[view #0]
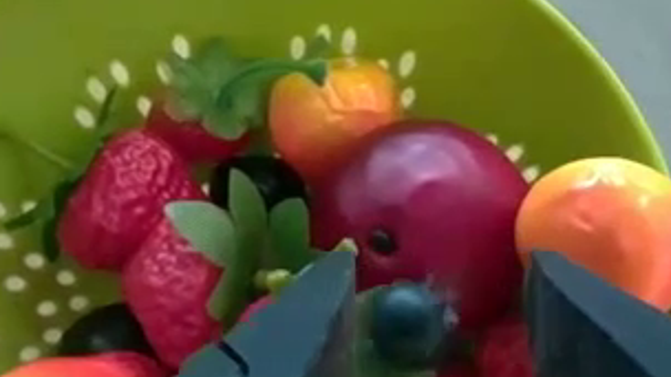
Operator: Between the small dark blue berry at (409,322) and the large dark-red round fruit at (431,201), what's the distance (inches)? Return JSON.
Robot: {"value_in": 1.0}
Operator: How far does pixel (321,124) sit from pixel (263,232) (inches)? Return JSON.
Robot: {"value_in": 1.2}
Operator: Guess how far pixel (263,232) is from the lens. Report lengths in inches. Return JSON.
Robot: {"value_in": 5.5}
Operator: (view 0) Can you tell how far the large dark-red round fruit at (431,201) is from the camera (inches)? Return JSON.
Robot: {"value_in": 5.2}
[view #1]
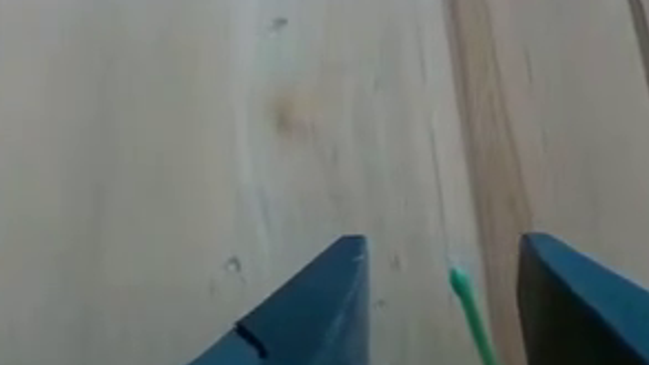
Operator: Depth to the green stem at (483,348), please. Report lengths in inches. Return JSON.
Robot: {"value_in": 5.0}
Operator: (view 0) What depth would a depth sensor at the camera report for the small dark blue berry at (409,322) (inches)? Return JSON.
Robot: {"value_in": 4.7}
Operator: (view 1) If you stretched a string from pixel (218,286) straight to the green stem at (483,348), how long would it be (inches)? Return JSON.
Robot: {"value_in": 1.9}
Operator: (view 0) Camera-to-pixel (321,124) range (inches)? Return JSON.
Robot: {"value_in": 6.3}
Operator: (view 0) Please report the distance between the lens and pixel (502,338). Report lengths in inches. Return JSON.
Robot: {"value_in": 5.2}
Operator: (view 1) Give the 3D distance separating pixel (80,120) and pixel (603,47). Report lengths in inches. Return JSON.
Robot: {"value_in": 4.2}
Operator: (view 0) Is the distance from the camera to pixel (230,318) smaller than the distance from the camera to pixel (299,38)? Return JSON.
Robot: {"value": true}
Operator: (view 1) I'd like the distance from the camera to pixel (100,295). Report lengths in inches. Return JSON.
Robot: {"value_in": 4.9}
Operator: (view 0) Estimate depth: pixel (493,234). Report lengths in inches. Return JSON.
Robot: {"value_in": 5.2}
